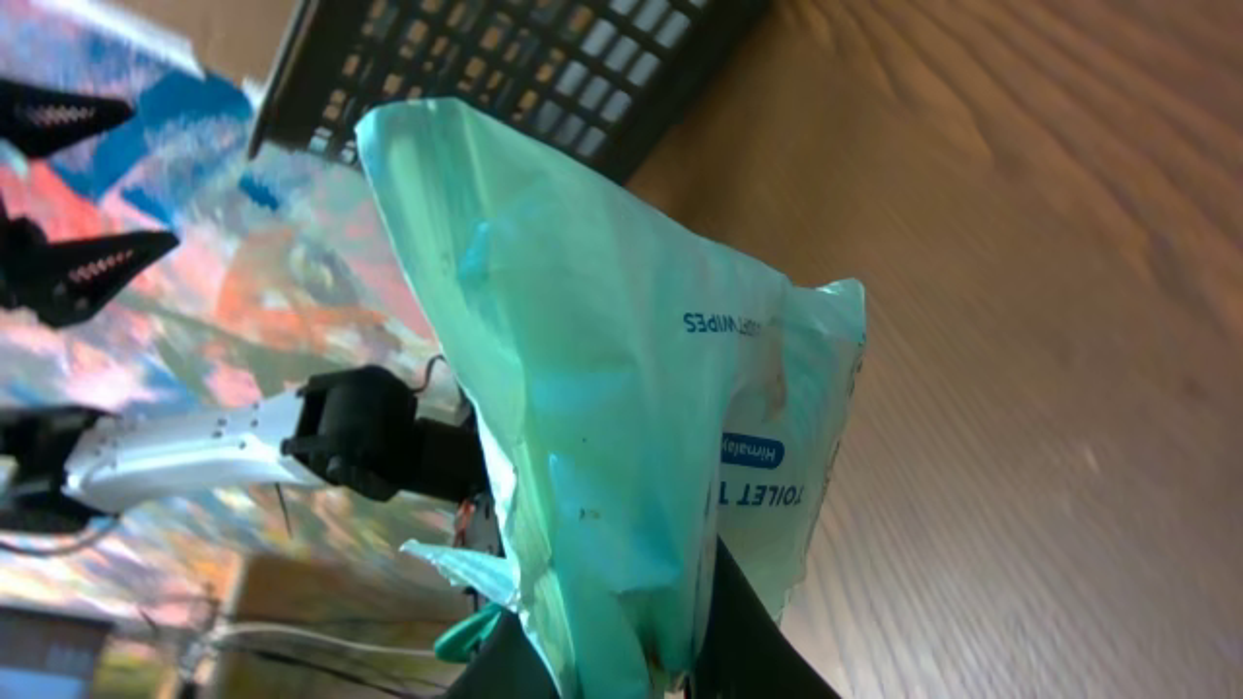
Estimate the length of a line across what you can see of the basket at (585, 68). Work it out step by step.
Actual size: about 31.1 cm
Edge pixels: (268, 91), (698, 91)
Size in pixels = 698 - 268 = 430 px
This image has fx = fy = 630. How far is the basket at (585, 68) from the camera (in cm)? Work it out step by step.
Depth = focal length * actual size / size in pixels = 630 * 31.1 / 430 = 45.6 cm
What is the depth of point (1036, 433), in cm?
22.5
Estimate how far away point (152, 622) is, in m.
1.36
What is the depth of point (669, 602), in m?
0.07
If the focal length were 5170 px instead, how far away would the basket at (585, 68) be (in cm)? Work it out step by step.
Depth = focal length * actual size / size in pixels = 5170 * 31.1 / 430 = 373.9 cm
